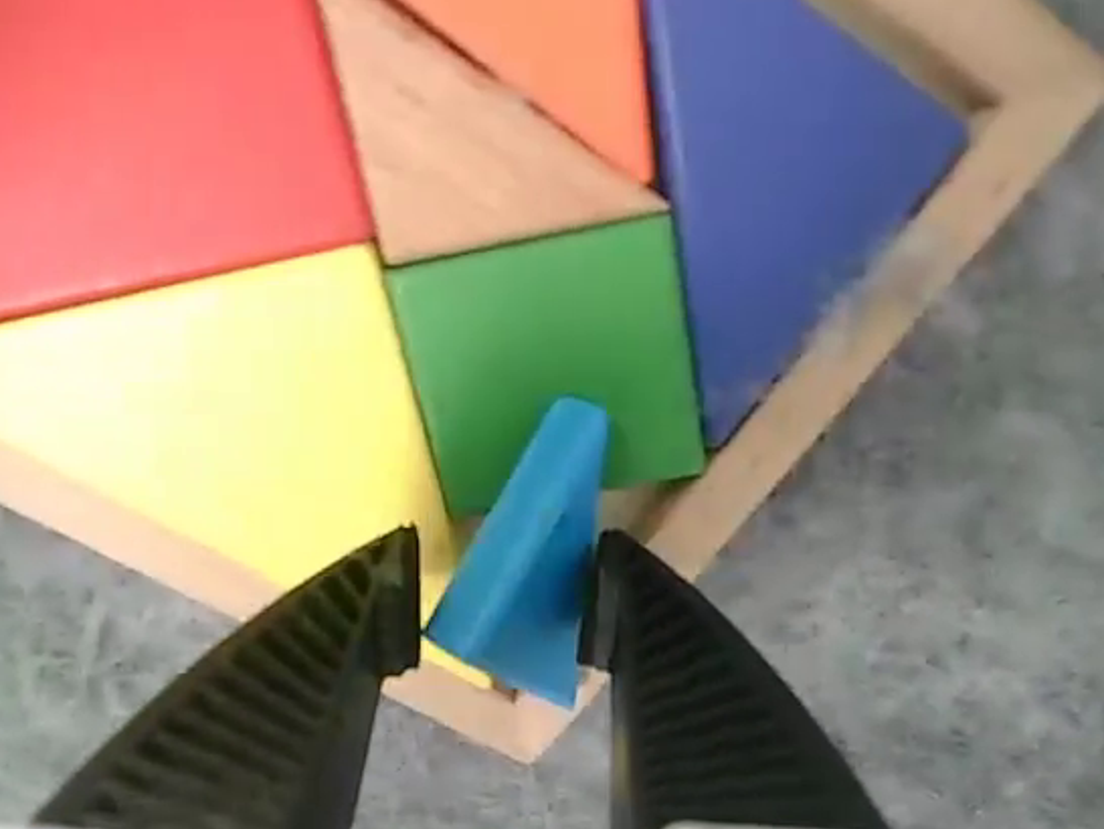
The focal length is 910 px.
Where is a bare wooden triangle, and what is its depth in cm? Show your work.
Position in the image: (439, 162)
Edge pixels: (376, 229), (489, 79)
Span in pixels = sqrt((489 - 376)^2 + (229 - 79)^2) = 188 px
True span ≈ 2.3 cm
Depth = focal length * true span / span in pixels = 910 * 2.3 / 188 = 11.1 cm
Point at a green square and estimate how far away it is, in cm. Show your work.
Position in the image: (540, 324)
Edge pixels: (415, 392), (690, 343)
Span in pixels = sqrt((690 - 415)^2 + (392 - 343)^2) = 279 px
True span ≈ 3.6 cm
Depth = focal length * true span / span in pixels = 910 * 3.6 / 279 = 11.7 cm
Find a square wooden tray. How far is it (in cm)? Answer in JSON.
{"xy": [961, 193], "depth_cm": 11.0}
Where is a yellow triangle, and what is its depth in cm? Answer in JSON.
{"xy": [215, 403], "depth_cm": 12.3}
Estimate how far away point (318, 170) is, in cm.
11.3
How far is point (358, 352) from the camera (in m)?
0.120
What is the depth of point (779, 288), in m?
0.115
